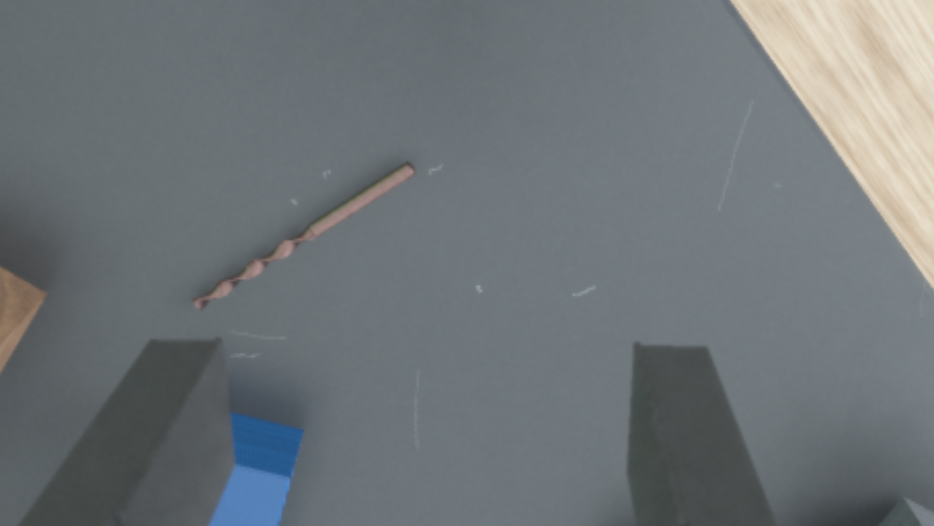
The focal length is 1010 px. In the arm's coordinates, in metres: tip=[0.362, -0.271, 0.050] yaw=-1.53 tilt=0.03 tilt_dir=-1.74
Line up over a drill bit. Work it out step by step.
Drill bit: at (313, 231)
Going straight down, the gripper lands at: (449, 157)
Offset right in the picture: about -0.033 m
Offset up in the picture: about -0.018 m
Picture right, in the arm's axes = (cos(yaw), sin(yaw)) = (cos(-1.53), sin(-1.53)) = (0.041, -0.999)
Picture up, in the arm's axes = (-sin(yaw), cos(yaw)) = (0.999, 0.041)
Move = offset right * picture right + offset up * picture up = -0.033 * (0.041, -0.999) + (-0.018) * (0.999, 0.041) = (-0.019, 0.032) m
Target = tip + move = (0.362, -0.271) + (-0.019, 0.032) = (0.343, -0.239) m
Distance to move = sqrt((-0.019)^2 + 0.032^2) = 0.037 m
Already lined up (within 0.02 m)? 0.037 >= 0.02, so no
